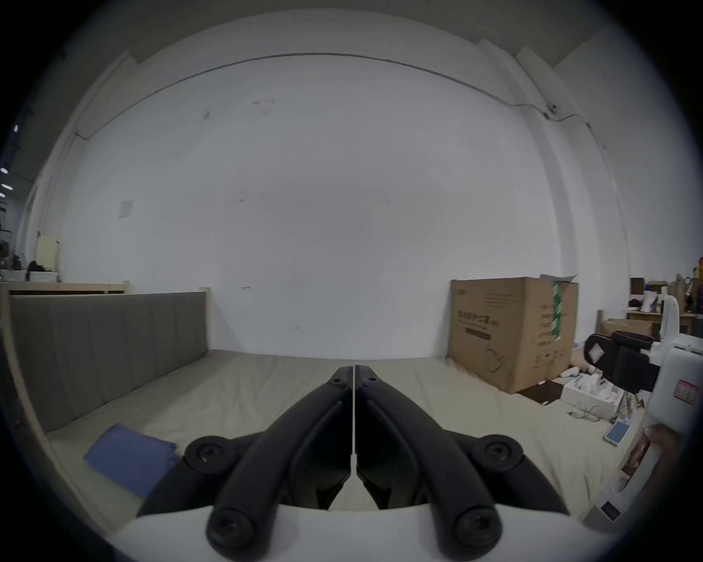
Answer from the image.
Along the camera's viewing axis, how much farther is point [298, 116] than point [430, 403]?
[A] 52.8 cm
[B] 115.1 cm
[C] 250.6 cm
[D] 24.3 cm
A
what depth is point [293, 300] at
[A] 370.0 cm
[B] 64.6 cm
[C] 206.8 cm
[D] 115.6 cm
D
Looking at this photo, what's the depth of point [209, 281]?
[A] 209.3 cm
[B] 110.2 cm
B
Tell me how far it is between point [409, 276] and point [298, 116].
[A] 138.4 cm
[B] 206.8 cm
A
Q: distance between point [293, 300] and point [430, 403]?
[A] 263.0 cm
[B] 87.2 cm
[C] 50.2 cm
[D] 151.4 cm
B
